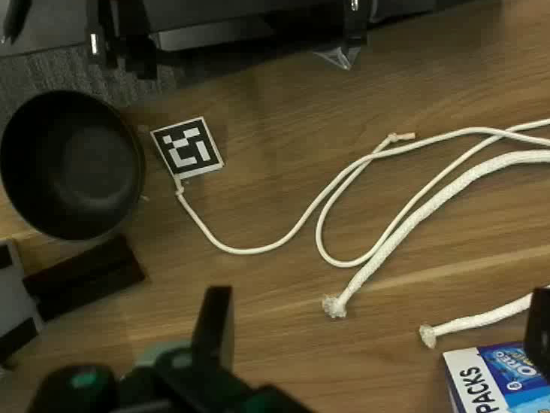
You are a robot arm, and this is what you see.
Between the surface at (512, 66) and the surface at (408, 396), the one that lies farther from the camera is the surface at (408, 396).
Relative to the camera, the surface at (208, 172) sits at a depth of 67.6 cm.
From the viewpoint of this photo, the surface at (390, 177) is 64.5 cm away.
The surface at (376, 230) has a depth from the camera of 66.0 cm.
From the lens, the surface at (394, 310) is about 67.6 cm away.
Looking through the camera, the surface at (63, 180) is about 70.3 cm away.
